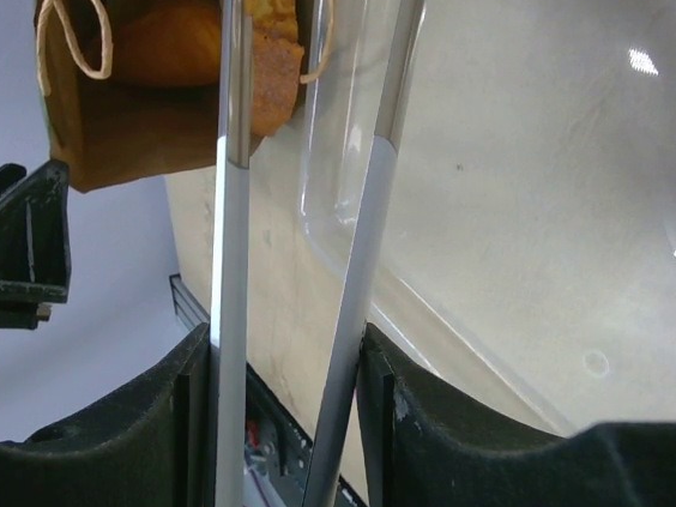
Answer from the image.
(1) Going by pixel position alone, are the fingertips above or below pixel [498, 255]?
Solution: below
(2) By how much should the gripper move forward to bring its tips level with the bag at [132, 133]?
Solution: 221 mm
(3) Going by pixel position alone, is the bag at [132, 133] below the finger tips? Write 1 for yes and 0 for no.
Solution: 0
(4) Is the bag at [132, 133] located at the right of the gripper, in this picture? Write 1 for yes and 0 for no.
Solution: 0
